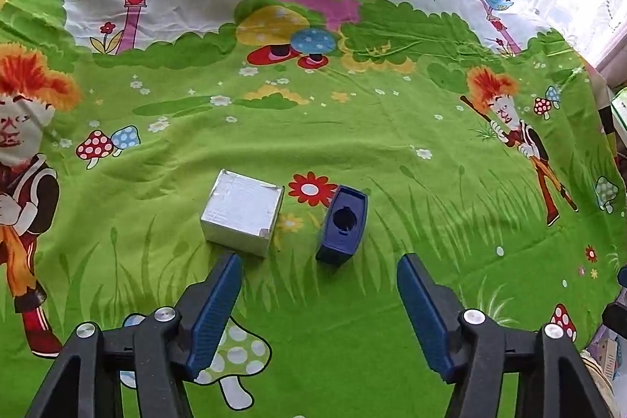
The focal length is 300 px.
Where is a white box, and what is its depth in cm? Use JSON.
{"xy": [241, 209], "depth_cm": 17.5}
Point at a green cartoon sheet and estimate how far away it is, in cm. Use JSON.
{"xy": [140, 64], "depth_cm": 24.9}
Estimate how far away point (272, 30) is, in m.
0.318
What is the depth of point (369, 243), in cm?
22.0
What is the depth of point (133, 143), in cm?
21.9
